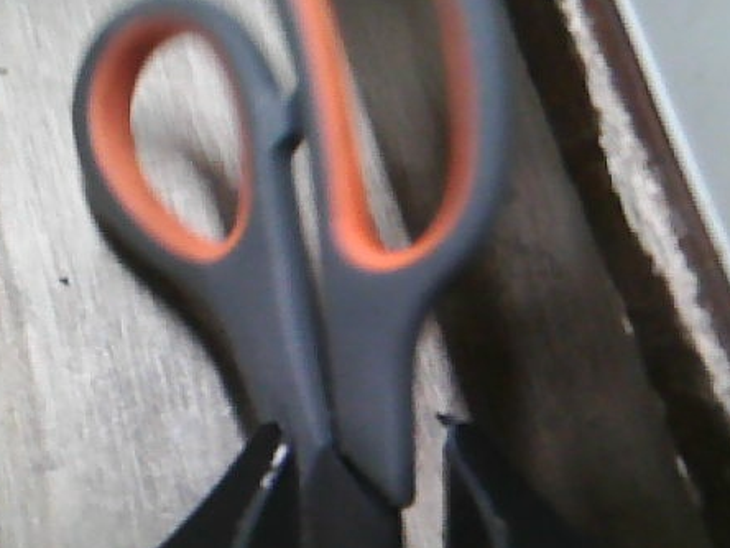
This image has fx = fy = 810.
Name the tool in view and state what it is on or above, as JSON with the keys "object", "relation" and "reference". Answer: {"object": "scissors", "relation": "on", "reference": "wooden surface"}
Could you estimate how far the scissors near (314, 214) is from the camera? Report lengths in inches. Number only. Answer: 4.4
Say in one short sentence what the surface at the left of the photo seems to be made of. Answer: It seems to be made of wood.
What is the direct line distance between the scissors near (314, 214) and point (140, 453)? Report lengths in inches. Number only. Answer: 2.5
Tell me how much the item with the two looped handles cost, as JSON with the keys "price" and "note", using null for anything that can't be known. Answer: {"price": null, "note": "The price can't be told from the photo."}
